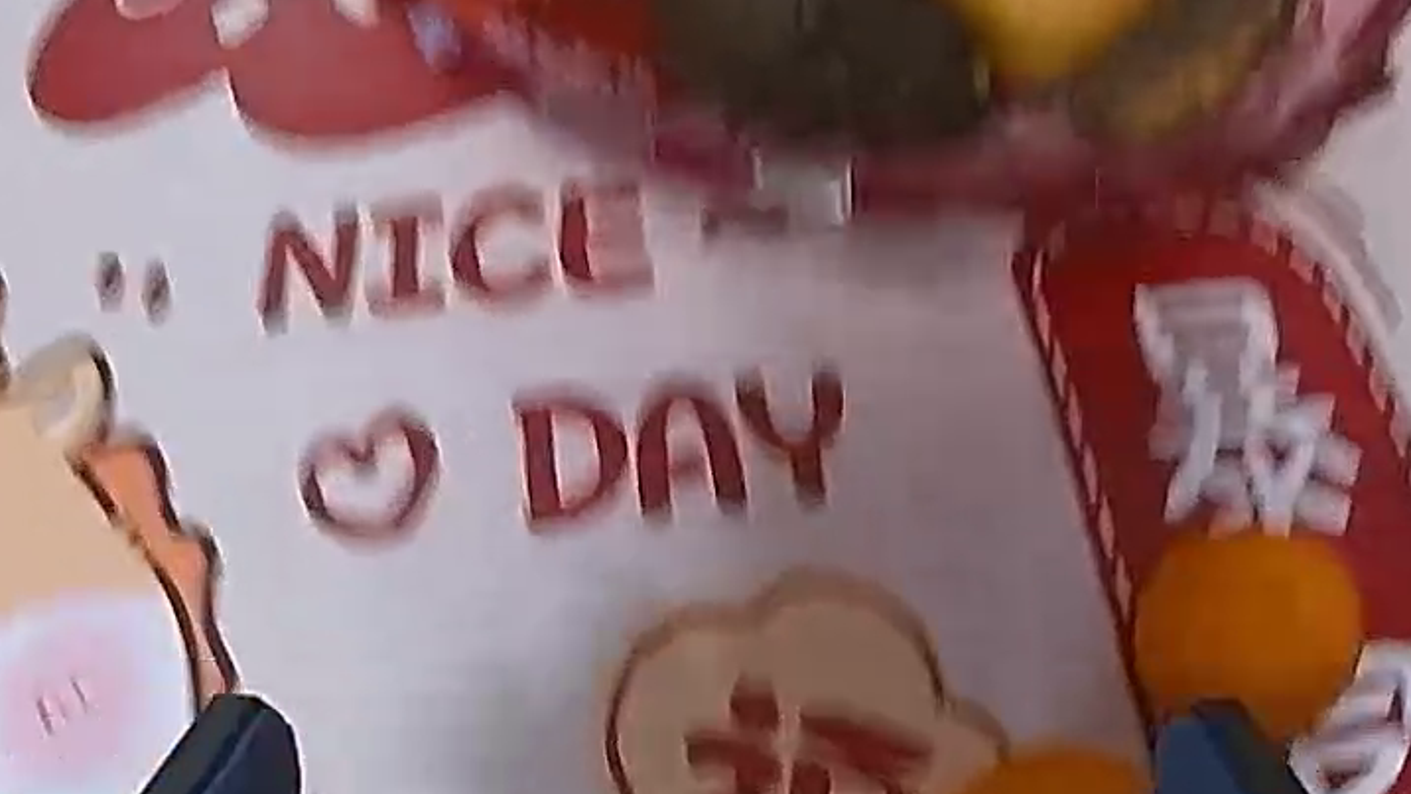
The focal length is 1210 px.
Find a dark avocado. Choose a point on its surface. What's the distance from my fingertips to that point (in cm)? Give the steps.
Where the fingertips would meet: pixel (707, 706), depth ≈ 13.1 cm
Dark avocado: pixel (789, 10), depth ≈ 24.4 cm
Ahead = object depth - fingertip depth = 24.4 - 13.1 = 11.3 cm
Right of the fingertips ≈ 1.7 cm
Down from the fingertips ≈ -11.4 cm
Total distance = √(ahead² + right² + down²) = √(11.3² + 1.7² + (-11.4)²) = 16.1 cm
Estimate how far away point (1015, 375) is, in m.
0.268
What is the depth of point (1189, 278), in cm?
28.3
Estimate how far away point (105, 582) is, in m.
0.232
